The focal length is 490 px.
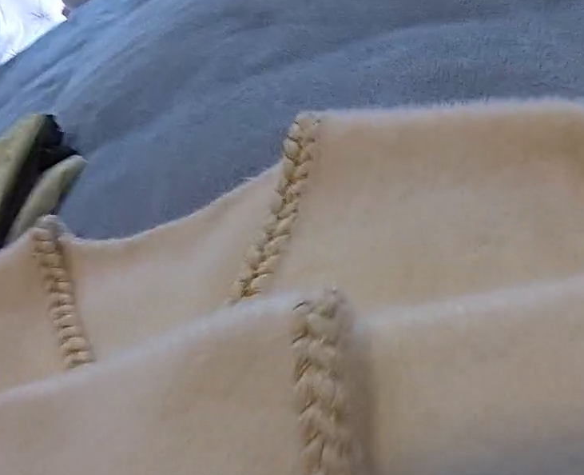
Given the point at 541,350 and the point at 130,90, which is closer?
the point at 541,350

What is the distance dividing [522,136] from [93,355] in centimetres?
21.6

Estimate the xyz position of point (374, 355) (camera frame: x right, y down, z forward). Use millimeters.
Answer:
(25, 36, 145)

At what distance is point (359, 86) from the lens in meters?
0.26

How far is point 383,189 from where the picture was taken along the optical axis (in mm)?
191

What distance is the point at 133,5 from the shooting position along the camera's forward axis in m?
0.63

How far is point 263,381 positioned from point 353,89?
0.582 ft

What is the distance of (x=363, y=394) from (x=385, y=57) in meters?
0.20

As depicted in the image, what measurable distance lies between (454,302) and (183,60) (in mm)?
325

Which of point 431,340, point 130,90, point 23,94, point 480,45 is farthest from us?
point 23,94

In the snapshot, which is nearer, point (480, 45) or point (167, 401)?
point (167, 401)

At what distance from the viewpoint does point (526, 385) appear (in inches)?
4.68

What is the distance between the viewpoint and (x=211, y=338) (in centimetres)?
15.9

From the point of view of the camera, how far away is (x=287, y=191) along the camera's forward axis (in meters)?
0.22

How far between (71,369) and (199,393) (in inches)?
4.11

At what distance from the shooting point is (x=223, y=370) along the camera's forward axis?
0.15m

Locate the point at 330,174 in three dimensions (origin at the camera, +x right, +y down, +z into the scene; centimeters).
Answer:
(1.6, -2.7, 20.8)

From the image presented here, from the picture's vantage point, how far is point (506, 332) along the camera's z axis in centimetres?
13.1

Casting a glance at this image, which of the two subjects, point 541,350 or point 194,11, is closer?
point 541,350

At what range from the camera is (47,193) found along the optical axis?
342 millimetres

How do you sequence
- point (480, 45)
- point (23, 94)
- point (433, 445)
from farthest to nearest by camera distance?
1. point (23, 94)
2. point (480, 45)
3. point (433, 445)

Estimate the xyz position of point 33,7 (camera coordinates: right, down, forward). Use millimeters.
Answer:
(-640, -621, 1020)

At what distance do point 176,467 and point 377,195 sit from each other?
12.4cm
